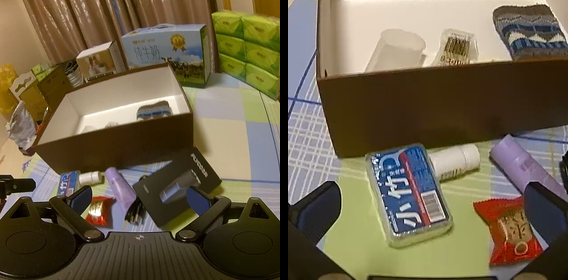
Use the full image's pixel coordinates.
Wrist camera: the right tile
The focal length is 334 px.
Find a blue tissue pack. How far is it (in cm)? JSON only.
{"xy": [409, 195], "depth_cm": 26.6}
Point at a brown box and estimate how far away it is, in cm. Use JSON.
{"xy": [478, 108], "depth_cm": 28.3}
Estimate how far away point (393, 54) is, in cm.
36.6
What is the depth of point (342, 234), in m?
0.27
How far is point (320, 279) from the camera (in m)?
0.06
